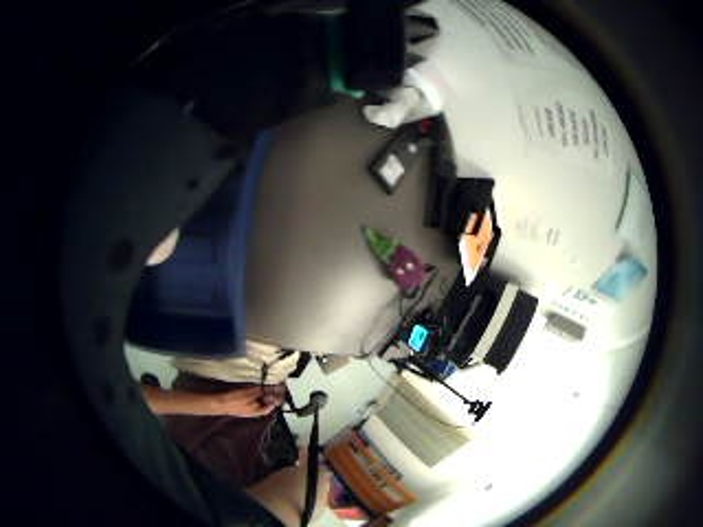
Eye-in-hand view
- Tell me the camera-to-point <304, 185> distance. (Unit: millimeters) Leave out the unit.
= 260
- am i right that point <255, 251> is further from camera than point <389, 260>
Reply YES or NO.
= NO.
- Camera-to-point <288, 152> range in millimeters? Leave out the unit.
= 233
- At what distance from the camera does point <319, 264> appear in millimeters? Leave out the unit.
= 304
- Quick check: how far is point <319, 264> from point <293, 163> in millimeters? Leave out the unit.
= 183
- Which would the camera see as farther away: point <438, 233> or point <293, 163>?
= point <438, 233>
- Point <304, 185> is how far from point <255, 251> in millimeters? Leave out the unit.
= 134
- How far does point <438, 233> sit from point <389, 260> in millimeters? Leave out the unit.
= 233
